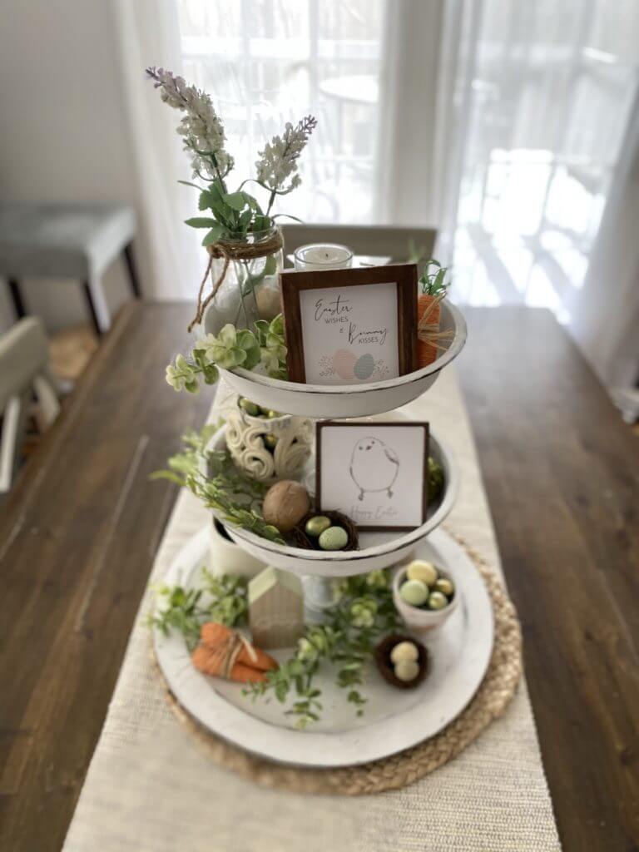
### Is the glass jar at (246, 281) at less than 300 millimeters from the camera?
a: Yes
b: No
b

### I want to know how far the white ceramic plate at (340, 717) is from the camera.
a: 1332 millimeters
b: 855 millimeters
b

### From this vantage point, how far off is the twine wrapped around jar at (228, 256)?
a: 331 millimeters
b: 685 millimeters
b

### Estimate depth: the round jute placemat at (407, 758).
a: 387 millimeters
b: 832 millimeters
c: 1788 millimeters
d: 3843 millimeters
b

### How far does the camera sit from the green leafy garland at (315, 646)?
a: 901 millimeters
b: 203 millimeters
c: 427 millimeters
a

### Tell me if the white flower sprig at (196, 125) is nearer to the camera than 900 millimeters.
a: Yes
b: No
a

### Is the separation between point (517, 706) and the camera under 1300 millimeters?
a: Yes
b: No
a

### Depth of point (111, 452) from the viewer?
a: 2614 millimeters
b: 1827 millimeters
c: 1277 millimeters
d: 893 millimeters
c

